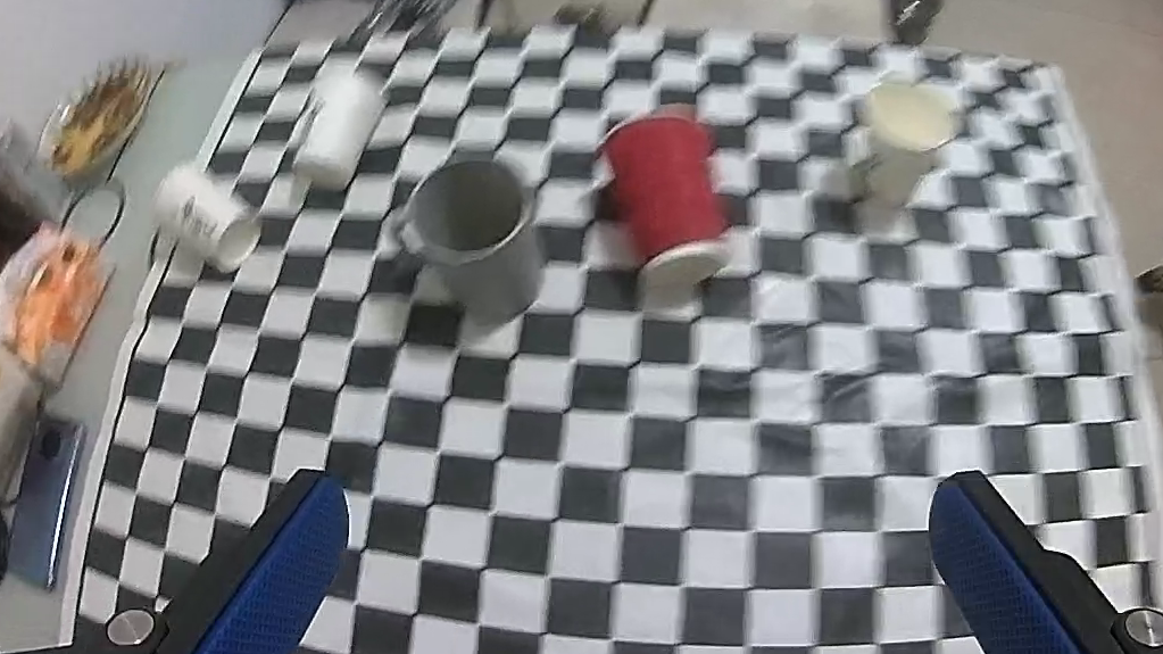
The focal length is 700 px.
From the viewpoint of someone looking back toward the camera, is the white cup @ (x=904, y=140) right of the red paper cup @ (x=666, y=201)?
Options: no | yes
no
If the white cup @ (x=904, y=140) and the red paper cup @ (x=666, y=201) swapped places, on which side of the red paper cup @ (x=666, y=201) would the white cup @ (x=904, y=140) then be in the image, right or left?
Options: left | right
left
